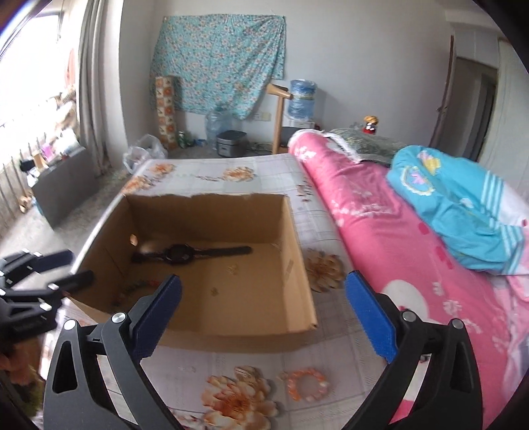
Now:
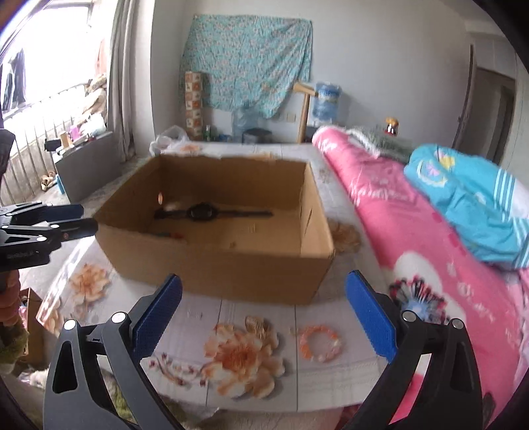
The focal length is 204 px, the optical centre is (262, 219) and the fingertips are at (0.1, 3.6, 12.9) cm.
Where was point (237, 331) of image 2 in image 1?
[230, 381]
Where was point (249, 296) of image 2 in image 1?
[237, 351]
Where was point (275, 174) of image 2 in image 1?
[251, 209]
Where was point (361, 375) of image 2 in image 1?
[349, 409]
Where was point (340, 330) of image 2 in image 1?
[325, 372]
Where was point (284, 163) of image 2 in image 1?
[260, 197]
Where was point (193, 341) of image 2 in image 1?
[191, 392]
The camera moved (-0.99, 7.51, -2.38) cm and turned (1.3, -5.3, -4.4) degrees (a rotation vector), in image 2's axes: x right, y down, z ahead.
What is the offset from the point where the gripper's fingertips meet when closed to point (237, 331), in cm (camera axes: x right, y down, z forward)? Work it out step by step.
Match in image 1: (230, 381)
Lens distortion: too large to triangulate
Depth ≈ 22.5 cm
Right of the camera ≈ -3.1 cm
Down from the camera ≈ 13.9 cm
Offset = (right, down, depth) - fingertips = (-3.1, 13.9, 22.5) - (0.1, 3.6, 12.9) = (-3.2, 10.3, 9.6) cm
Is that point where the fingertips would close? no
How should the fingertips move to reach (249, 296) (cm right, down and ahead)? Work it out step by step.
Match in image 1: (237, 351)
Lens distortion: too large to triangulate
Depth ≈ 24.2 cm
Right of the camera ≈ -1.6 cm
Down from the camera ≈ 9.6 cm
Offset = (right, down, depth) - fingertips = (-1.6, 9.6, 24.2) - (0.1, 3.6, 12.9) = (-1.7, 6.0, 11.3) cm
Is that point where the fingertips would close? no
